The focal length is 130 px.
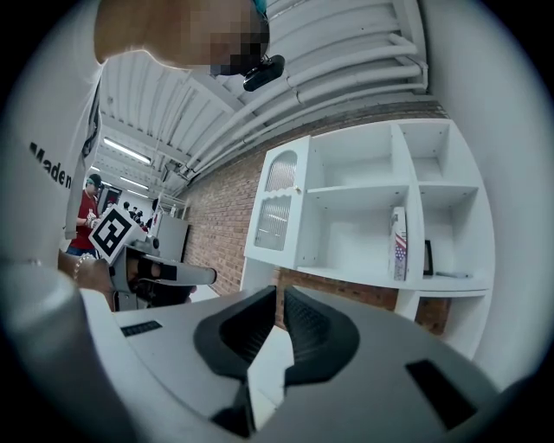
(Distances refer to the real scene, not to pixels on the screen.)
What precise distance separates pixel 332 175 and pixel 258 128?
106.8 cm

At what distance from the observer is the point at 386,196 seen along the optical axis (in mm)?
409

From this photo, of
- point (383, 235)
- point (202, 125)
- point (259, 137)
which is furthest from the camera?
point (202, 125)

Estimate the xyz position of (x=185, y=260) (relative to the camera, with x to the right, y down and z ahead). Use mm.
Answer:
(-1663, 676, 1942)

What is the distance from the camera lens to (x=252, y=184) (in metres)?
1.285

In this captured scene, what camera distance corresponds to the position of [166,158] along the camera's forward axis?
8.242 ft

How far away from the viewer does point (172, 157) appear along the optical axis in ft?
7.076

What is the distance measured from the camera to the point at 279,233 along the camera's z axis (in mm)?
533

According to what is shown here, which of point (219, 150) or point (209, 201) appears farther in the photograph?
point (209, 201)

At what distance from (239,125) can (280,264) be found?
5.432ft

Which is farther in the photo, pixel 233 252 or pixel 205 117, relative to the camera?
pixel 205 117

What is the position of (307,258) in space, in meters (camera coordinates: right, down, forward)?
(0.118, 0.161, 0.553)

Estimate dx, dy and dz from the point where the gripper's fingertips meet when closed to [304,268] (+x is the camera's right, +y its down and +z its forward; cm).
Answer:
(8.9, 11.2, 33.1)

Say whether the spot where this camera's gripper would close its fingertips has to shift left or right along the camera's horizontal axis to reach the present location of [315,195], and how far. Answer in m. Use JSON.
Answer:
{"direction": "right", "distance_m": 0.153}

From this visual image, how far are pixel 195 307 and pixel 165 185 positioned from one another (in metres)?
5.314

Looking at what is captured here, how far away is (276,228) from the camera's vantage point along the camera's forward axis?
549 millimetres

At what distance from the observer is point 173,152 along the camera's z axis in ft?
7.038

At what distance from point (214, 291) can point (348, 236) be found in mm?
1383

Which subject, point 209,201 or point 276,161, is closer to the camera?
point 276,161

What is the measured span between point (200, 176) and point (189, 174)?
27.6 cm

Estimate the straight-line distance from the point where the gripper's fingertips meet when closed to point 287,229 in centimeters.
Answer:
40.2

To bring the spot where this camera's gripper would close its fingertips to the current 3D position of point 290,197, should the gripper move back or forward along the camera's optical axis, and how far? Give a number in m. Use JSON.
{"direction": "forward", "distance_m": 0.440}

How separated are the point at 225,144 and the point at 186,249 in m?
1.864

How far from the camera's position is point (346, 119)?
0.835 m

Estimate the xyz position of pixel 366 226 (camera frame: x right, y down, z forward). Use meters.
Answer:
(0.402, 0.023, 0.549)

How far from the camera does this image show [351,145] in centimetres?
55.6

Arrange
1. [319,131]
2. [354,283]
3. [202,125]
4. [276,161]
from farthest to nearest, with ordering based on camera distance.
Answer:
1. [202,125]
2. [319,131]
3. [276,161]
4. [354,283]
